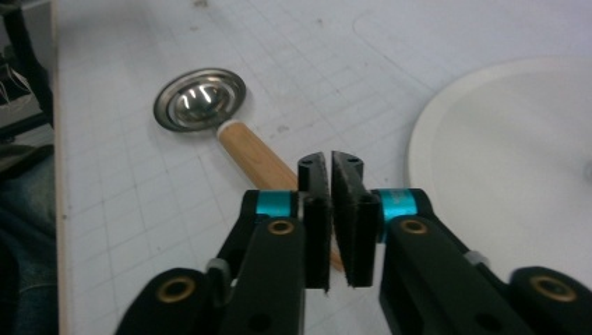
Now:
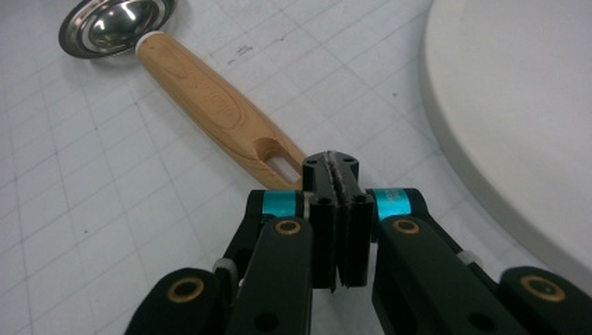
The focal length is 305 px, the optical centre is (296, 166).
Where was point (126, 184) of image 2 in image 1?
[190, 218]
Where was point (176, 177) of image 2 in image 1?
[228, 218]
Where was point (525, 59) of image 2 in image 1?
[470, 170]
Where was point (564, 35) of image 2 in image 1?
[495, 158]
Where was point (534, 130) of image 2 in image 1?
[469, 219]
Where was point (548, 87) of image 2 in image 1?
[481, 191]
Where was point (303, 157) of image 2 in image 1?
hidden
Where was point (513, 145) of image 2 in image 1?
[455, 227]
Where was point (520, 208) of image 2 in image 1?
hidden
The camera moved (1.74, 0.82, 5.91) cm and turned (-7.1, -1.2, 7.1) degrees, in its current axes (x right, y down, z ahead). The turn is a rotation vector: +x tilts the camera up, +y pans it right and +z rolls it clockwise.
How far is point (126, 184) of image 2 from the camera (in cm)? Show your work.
Match in image 1: (190, 218)
Lens distortion: small
Without the rotation = (190, 218) rotated by (7.1, 1.2, -7.1) degrees = (203, 192)
Parallax in x = 203 - 126 = 77 px
Pixels from centre = 203 - 296 = -93 px
Depth = (focal length * move right - pixels from centre * move ahead) / parallax = (305 * 1.74 - (-93) * 5.91) / 77 = (530.7 - (-549.63)) / 77 = 1080.33 / 77 = 14.0 cm
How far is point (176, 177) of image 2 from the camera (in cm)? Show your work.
Match in image 1: (228, 218)
Lens distortion: small
Without the rotation = (228, 218) rotated by (7.1, 1.2, -7.1) degrees = (240, 187)
Parallax in x = 240 - 176 = 64 px
Pixels from centre = 240 - 296 = -56 px
Depth = (focal length * move right - pixels from centre * move ahead) / parallax = (305 * 1.74 - (-56) * 5.91) / 64 = (530.7 - (-330.96)) / 64 = 861.66 / 64 = 13.5 cm
